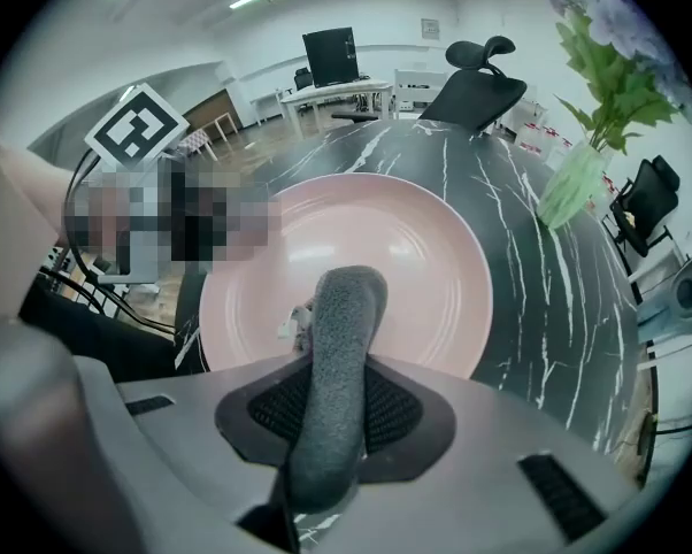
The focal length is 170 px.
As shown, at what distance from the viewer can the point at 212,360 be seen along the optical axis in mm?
109

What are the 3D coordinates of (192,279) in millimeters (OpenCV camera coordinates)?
(-211, 7, 192)

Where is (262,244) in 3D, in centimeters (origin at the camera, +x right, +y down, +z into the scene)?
(-9.7, -3.8, 18.7)

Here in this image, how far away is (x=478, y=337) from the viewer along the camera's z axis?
0.309 feet

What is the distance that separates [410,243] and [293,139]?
3.250m

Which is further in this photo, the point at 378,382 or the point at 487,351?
the point at 487,351

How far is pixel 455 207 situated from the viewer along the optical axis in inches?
7.46

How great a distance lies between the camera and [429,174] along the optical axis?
0.227 meters

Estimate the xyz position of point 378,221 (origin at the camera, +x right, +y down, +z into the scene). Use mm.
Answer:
(37, -63, 187)

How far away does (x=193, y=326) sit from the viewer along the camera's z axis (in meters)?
0.160

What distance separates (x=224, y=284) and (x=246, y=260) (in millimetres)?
36

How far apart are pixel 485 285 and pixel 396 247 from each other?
0.088m

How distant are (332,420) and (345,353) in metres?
0.034

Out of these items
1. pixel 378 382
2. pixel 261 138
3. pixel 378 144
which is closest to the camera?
pixel 378 382

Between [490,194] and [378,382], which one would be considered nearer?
[378,382]

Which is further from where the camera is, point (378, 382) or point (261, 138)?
point (261, 138)

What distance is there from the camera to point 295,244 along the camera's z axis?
0.191 metres

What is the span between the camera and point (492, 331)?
0.124m

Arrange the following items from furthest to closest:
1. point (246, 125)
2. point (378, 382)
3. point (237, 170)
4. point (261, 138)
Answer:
point (246, 125) → point (261, 138) → point (237, 170) → point (378, 382)

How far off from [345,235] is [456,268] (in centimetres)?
11.7

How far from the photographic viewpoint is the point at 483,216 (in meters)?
0.178

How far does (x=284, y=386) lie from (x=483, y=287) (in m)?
0.141

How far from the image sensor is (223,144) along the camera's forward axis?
3186mm
